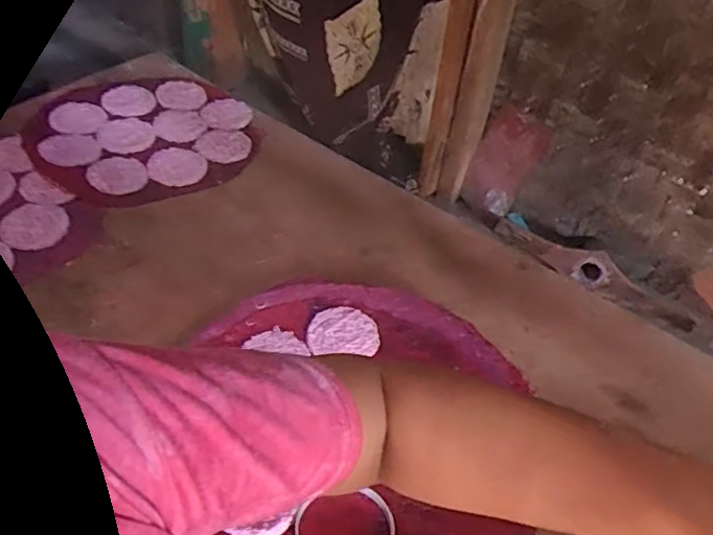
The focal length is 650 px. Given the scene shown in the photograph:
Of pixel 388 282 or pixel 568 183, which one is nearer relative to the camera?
pixel 388 282

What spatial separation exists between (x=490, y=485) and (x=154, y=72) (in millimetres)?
972

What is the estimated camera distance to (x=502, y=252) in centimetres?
88.8

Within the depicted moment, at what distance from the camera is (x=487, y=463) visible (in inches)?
13.90

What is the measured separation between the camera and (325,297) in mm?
783

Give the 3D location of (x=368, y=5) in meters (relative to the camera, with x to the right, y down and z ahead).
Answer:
(0.016, -0.355, 0.883)

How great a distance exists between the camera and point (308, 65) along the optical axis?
101.2cm

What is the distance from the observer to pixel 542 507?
0.343 meters

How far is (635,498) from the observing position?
1.032 feet

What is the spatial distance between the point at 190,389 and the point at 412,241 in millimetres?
642

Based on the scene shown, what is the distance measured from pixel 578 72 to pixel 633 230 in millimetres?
255

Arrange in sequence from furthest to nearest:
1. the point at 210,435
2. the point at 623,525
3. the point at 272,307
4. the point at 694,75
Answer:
1. the point at 694,75
2. the point at 272,307
3. the point at 623,525
4. the point at 210,435

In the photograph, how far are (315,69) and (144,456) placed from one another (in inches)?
33.52

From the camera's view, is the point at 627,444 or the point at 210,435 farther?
the point at 627,444

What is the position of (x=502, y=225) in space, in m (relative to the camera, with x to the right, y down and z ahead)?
(0.223, -0.065, 0.994)

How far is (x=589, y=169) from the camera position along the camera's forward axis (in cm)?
99.0

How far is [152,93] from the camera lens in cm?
107.0

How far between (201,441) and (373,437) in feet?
0.445

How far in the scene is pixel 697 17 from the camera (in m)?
0.798

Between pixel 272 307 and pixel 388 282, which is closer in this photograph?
pixel 272 307

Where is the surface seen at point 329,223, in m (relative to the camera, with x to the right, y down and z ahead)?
(-0.037, -0.062, 0.909)

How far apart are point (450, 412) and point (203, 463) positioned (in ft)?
0.498

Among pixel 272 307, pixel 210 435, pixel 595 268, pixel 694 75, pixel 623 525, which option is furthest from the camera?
pixel 595 268
